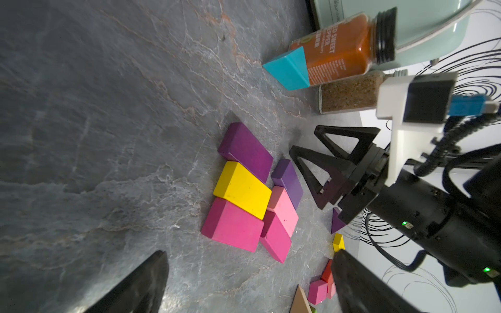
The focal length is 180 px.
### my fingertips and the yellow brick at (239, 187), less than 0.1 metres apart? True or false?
true

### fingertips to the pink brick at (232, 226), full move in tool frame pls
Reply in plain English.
The fingertips will meet the pink brick at (232, 226) after a gripper-frame move of 0.013 metres to the left, 0.024 metres down and 0.042 metres forward.

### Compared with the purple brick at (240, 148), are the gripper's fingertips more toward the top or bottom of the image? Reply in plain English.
The gripper's fingertips are nearer the bottom of the image than the purple brick at (240, 148).

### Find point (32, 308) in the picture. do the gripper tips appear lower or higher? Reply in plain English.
In the picture, the gripper tips appear higher than point (32, 308).

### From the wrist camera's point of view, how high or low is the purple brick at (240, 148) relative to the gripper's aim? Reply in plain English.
Relative to where the jaws point in the wrist view, the purple brick at (240, 148) is 0.028 metres up.

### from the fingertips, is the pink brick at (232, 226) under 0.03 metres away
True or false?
false

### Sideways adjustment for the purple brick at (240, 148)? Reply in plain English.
For the fingers to line up with the purple brick at (240, 148), the hand should shift 0.006 metres to the left.

